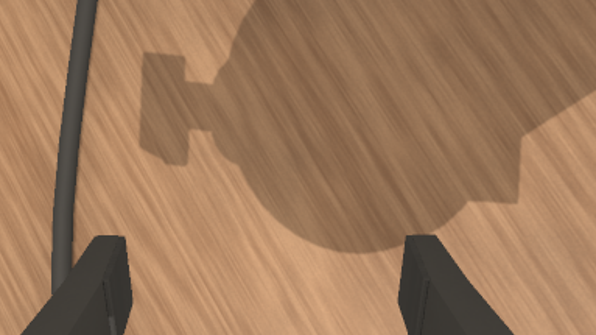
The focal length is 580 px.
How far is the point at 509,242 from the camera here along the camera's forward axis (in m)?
0.167

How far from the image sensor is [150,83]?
0.622 feet

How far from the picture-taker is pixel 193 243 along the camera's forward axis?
18.5 cm

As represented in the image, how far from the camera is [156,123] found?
0.619 feet

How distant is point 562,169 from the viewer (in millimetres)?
165

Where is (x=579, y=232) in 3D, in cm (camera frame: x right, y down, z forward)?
(7.7, 1.8, 16.4)

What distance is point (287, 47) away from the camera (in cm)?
18.1

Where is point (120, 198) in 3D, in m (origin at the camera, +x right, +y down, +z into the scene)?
(-0.059, 0.010, 0.190)

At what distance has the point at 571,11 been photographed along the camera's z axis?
0.546ft

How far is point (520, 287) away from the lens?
166mm

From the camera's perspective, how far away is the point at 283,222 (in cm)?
18.0
